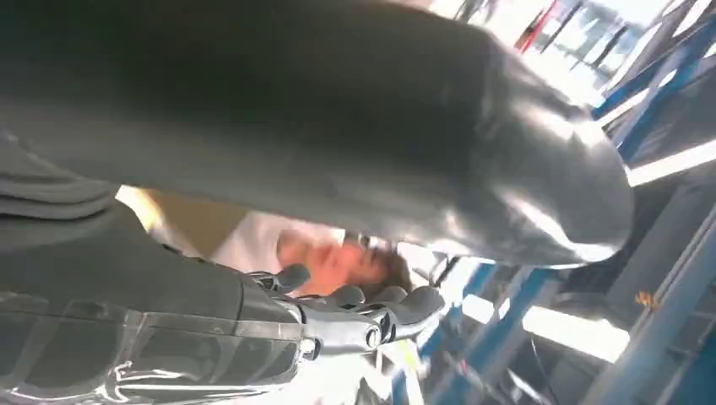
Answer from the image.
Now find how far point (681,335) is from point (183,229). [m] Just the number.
2.76
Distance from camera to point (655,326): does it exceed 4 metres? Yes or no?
No
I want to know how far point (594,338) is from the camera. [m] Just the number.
2.50
